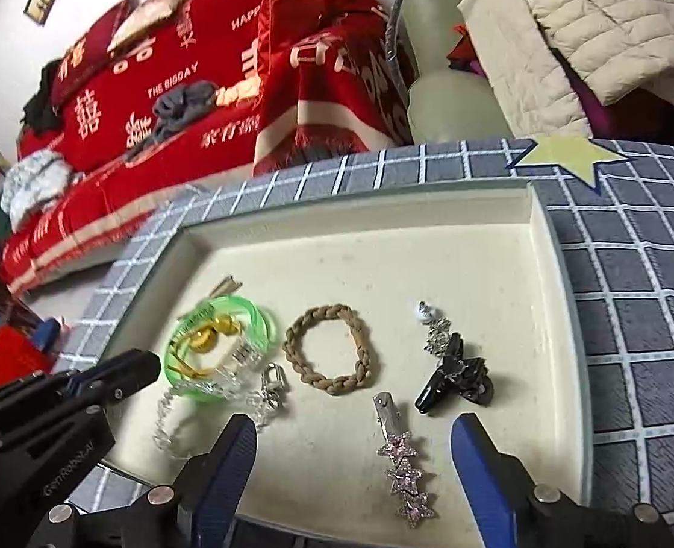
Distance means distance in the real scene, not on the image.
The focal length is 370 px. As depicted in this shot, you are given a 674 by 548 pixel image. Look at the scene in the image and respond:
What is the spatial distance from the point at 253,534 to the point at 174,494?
0.108 meters

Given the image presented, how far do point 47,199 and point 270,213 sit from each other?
6.874 feet

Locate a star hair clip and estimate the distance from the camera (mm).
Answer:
[405, 471], 142 mm

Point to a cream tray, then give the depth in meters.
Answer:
(362,229), 0.278 meters

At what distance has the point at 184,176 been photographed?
3.439 feet

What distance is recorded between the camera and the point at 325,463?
0.161m

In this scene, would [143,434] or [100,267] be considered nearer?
[143,434]

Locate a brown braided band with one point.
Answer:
(329,353)

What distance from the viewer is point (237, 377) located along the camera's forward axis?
0.208 meters

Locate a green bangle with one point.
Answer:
(261, 328)

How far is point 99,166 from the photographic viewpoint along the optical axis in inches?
66.67

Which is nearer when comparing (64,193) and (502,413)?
(502,413)

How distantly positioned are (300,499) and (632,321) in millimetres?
202

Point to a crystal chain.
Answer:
(170,434)

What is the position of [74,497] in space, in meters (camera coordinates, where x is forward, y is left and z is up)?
(0.187, 0.201, -0.156)

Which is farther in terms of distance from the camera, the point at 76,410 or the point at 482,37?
the point at 482,37

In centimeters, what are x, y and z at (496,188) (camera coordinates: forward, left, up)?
(22.5, -10.4, 5.9)

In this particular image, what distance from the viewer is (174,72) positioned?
1383mm

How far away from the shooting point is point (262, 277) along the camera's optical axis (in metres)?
0.279

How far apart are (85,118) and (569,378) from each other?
2308mm

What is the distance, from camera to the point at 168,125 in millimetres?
1188

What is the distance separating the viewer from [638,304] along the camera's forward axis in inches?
6.45
